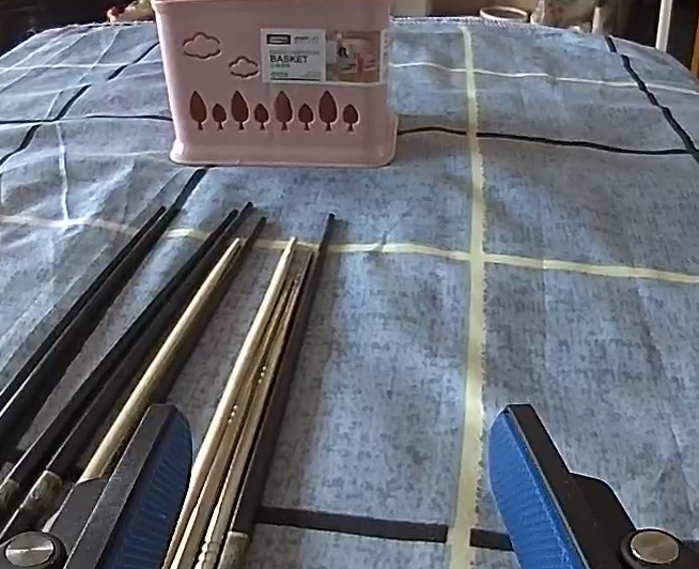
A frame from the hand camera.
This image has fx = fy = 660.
Prompt: does the camera sit more than 0.3 meters from the point at (569, 34)
(Y/N)
Response: Y

Prompt: The point at (466, 278) farther than the point at (635, 375) by? (in m)
Response: approximately 0.052 meters

Prompt: which is nearer, the point at (257, 541) or the point at (678, 556)
Response: the point at (678, 556)

Prompt: What depth does the camera see the point at (354, 347) at? (in m)
Response: approximately 0.269 meters

Prompt: Give the 3D distance separating the point at (569, 34) and the point at (341, 304). (in m)
Response: approximately 0.510 meters

